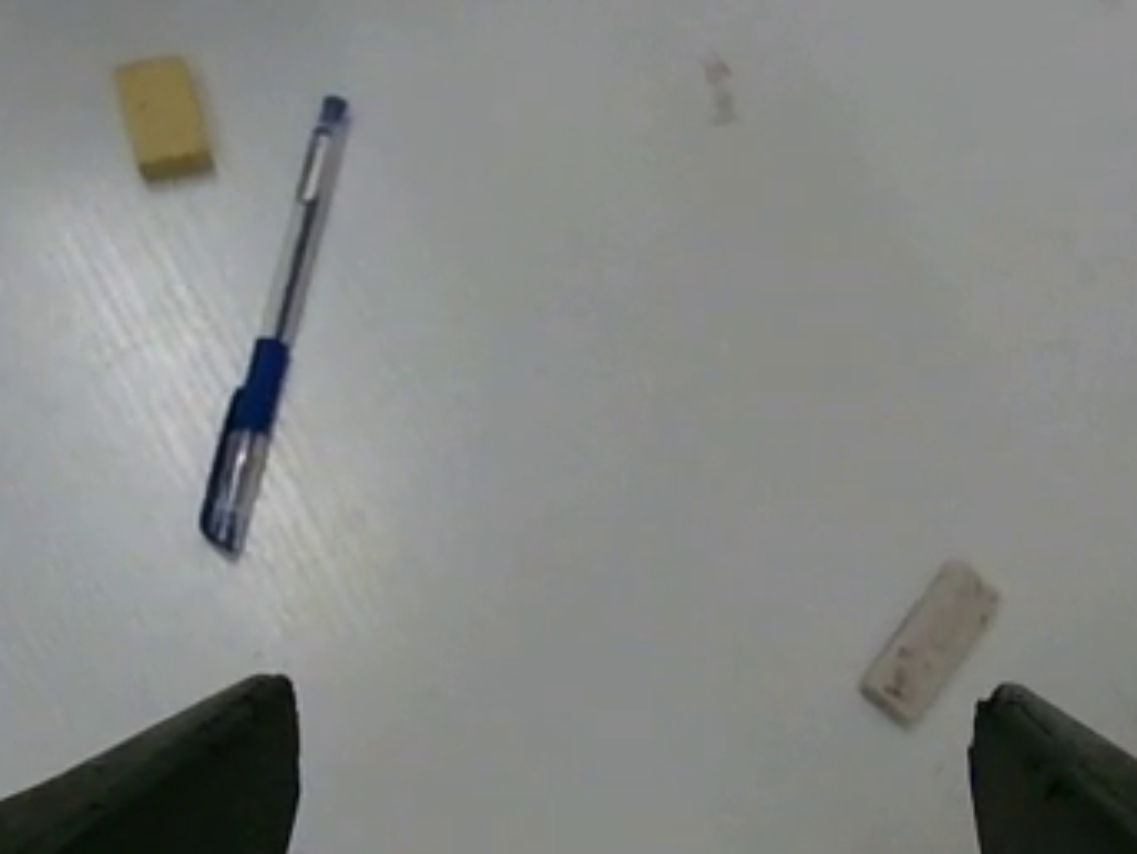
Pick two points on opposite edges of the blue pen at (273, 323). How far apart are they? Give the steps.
Physical size ≈ 14.7 cm
Endpoints: (218, 546), (330, 98)
Apparent size = √((330 − 218)² + (546 − 98)²) = 462 px
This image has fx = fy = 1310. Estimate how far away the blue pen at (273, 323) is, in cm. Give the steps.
Distance from the camera = focal length × physical size / apparent size = 1310 × 14.7 / 462 = 41.7 cm
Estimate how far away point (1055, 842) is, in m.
0.114
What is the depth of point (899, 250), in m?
0.458
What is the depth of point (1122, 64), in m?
0.499
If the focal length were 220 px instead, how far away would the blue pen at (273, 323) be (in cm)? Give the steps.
Distance from the camera = focal length × physical size / apparent size = 220 × 14.7 / 462 = 7.0 cm
